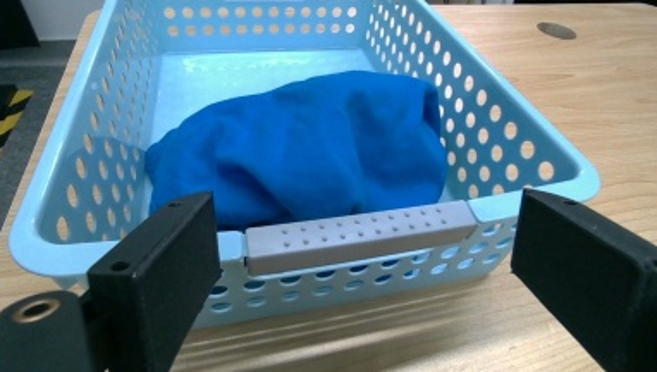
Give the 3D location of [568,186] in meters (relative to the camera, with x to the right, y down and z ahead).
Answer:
(0.094, 0.000, 0.146)

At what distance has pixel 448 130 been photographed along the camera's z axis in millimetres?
246

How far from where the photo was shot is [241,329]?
17.7 centimetres

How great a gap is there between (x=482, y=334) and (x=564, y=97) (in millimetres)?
282

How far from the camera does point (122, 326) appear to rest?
0.206 ft

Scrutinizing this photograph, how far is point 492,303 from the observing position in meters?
0.201

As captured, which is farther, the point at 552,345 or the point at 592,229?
the point at 552,345

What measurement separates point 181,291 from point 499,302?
18.1 cm

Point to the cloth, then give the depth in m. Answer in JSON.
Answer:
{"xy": [307, 150], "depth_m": 0.149}

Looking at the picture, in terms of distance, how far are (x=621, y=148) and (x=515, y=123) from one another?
0.644ft

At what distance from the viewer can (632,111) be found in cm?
35.7

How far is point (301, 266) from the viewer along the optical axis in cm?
12.1

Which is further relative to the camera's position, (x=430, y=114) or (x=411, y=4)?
(x=411, y=4)

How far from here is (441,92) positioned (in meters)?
0.249

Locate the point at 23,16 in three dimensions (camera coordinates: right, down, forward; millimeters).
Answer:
(-975, -541, 1182)

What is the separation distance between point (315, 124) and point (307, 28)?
0.774 feet

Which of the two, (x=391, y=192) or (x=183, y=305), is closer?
(x=183, y=305)

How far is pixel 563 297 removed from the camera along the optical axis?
0.081 meters
